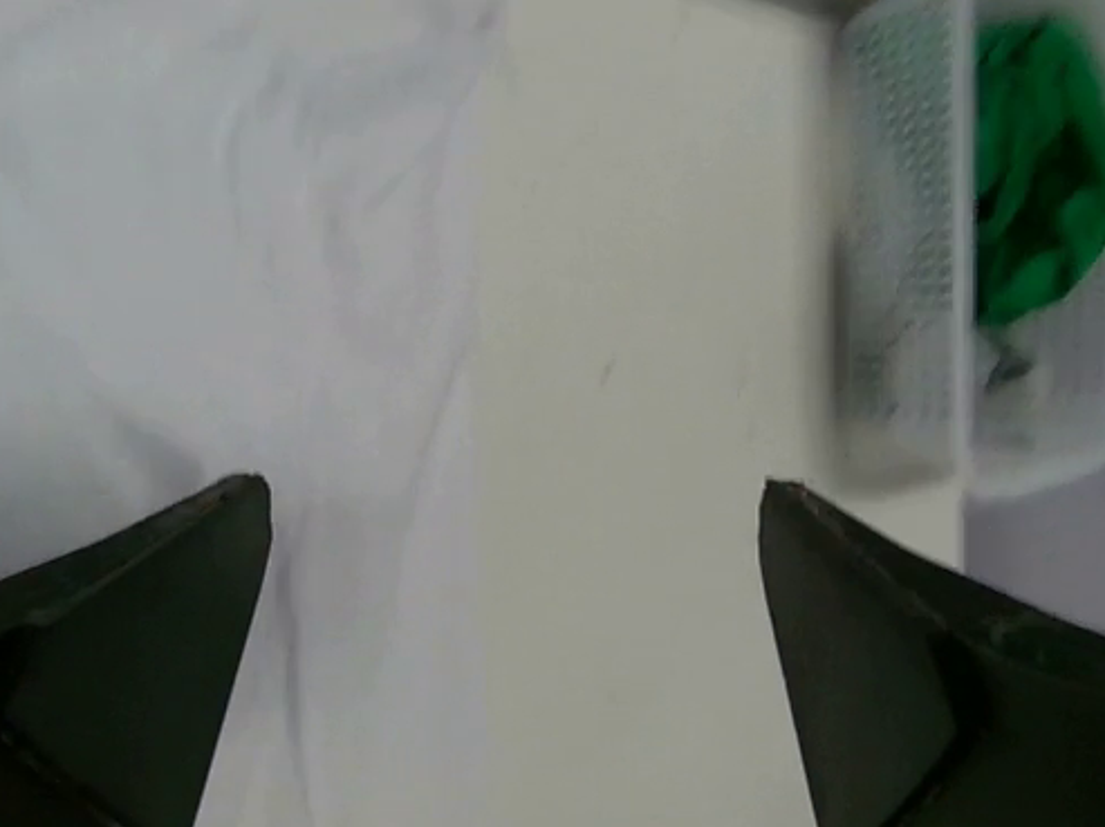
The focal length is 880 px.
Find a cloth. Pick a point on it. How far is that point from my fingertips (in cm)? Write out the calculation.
Where the fingertips would meet: at (509, 495), depth ≈ 14.9 cm
Cloth: at (1047, 214), depth ≈ 61.3 cm
Ahead = object depth − fingertip depth = 61.3 − 14.9 = 46.4 cm
Right of the fingertips ≈ 36.1 cm
Down from the fingertips ≈ -14.5 cm
Total distance = √(ahead² + right² + down²) = √(46.4² + 36.1² + (-14.5)²) = 60.6 cm
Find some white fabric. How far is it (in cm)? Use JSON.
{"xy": [196, 151], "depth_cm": 33.1}
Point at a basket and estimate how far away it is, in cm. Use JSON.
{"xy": [920, 411], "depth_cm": 53.3}
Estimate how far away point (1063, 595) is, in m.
0.712
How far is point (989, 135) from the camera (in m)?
0.597
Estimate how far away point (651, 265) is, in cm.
48.4
